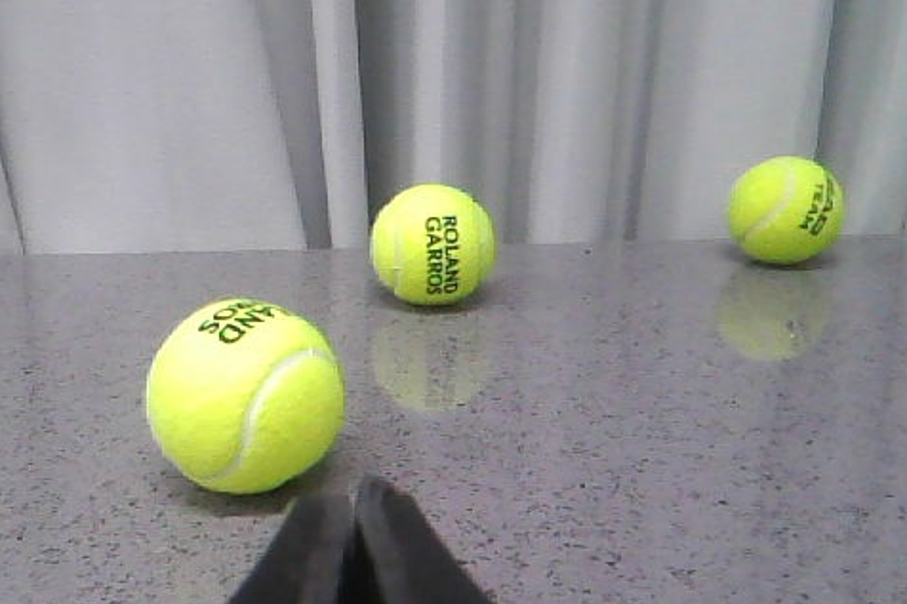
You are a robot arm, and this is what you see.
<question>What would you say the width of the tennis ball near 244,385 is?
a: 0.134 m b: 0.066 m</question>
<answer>b</answer>
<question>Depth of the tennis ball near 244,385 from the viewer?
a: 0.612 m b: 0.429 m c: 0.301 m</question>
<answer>c</answer>
